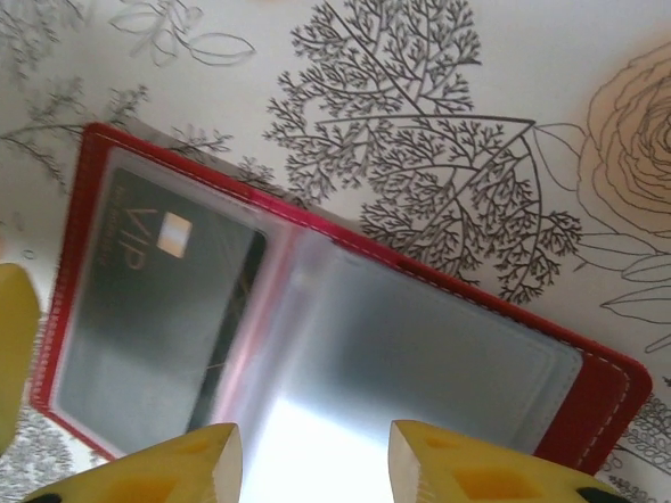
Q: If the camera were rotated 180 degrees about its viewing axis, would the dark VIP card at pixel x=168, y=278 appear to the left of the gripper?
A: No.
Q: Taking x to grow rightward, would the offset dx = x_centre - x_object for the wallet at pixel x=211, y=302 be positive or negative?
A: Positive.
